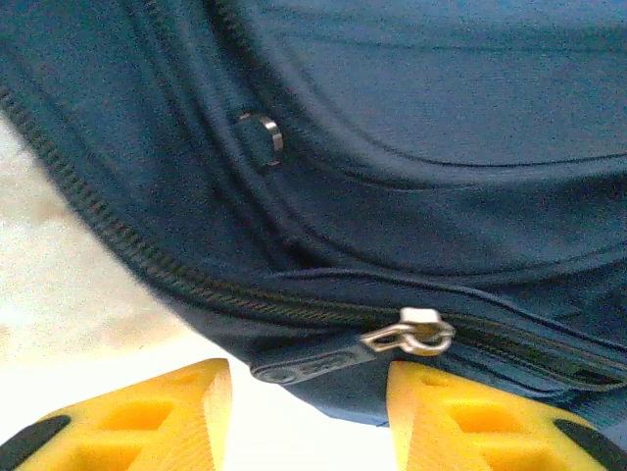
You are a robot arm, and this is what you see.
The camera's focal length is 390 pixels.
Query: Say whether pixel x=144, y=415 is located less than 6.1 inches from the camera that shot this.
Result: yes
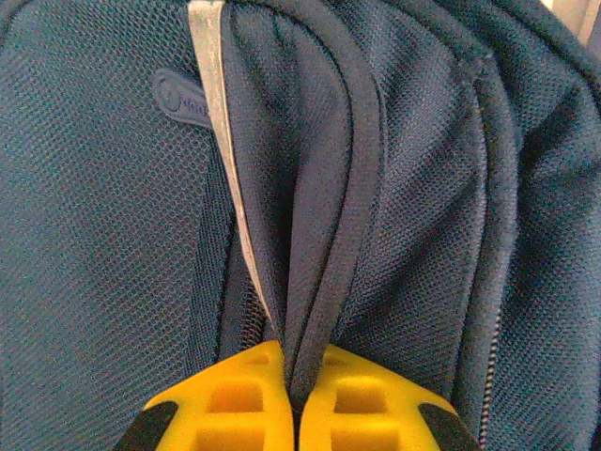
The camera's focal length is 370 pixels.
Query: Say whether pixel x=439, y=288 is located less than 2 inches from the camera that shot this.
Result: no
